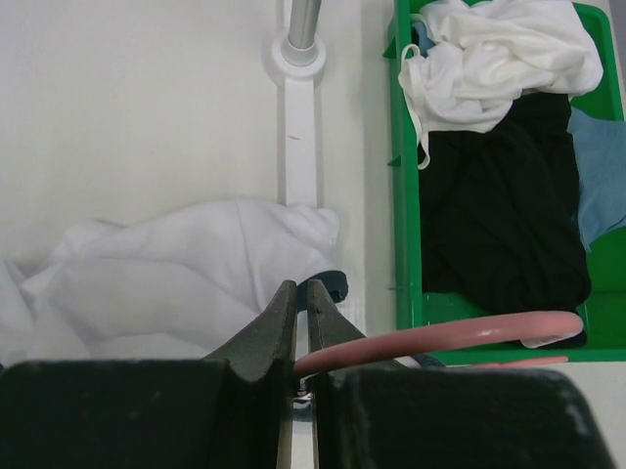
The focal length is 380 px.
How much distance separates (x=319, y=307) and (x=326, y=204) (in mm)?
269

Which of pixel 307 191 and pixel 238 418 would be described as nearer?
pixel 238 418

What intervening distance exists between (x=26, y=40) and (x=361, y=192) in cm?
34.1

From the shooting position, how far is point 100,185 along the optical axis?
1.107ft

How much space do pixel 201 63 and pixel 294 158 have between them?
0.138m

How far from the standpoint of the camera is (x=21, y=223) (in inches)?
12.56

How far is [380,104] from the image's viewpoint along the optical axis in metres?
0.409

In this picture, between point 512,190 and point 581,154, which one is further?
point 581,154

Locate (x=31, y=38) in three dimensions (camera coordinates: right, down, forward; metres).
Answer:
(-0.259, -0.183, 0.349)

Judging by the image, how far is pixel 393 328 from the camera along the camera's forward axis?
366 millimetres

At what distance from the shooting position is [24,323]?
24.6cm

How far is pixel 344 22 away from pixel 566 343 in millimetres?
390

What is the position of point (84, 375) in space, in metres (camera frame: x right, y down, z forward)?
(-0.020, 0.012, 0.033)

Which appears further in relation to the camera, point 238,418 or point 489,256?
point 489,256

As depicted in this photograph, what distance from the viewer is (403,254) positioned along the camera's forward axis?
1.149ft

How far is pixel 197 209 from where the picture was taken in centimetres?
31.2

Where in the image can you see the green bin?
(399, 195)

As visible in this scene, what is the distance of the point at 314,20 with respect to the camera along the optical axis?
1.054 feet
